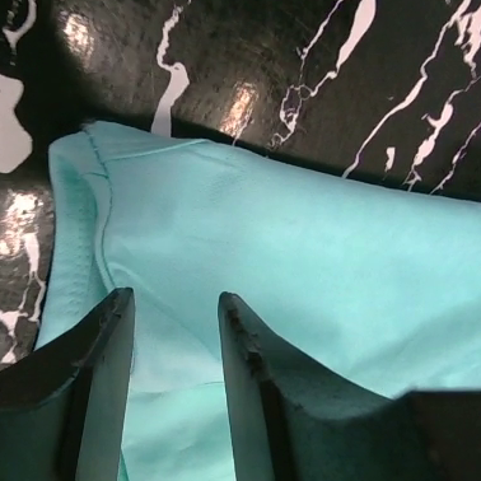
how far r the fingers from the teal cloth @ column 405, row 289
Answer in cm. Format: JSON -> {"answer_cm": 16.7}
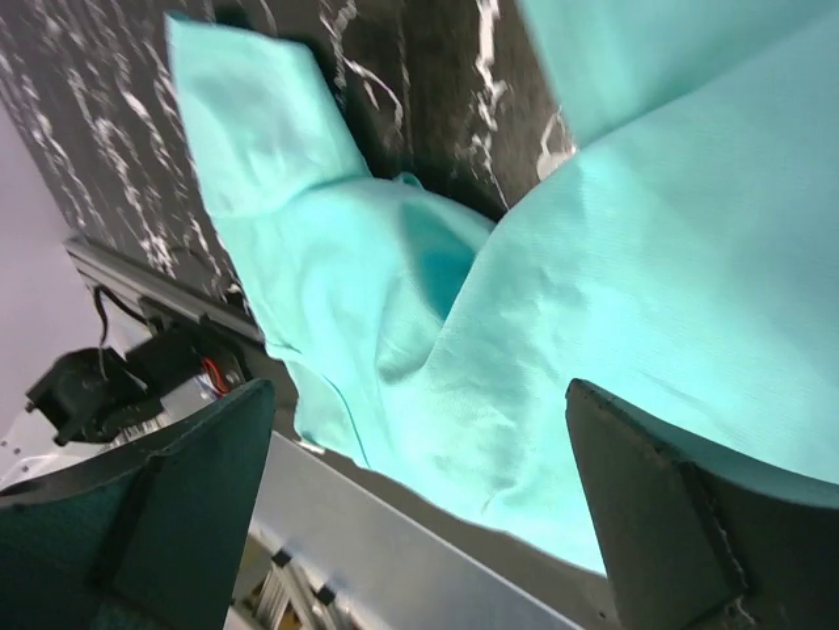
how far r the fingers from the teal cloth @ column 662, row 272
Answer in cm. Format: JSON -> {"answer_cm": 10.0}
